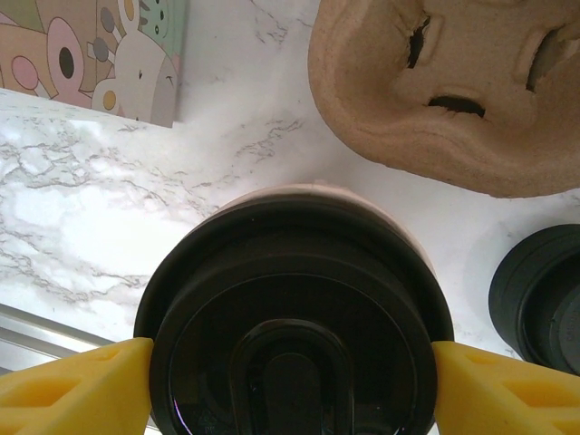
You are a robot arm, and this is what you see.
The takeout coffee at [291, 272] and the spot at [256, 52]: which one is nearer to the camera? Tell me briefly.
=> The takeout coffee at [291, 272] is closer to the camera.
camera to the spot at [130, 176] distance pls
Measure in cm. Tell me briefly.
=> Looks like 21.5 cm.
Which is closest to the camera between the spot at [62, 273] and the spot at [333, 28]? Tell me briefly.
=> the spot at [333, 28]
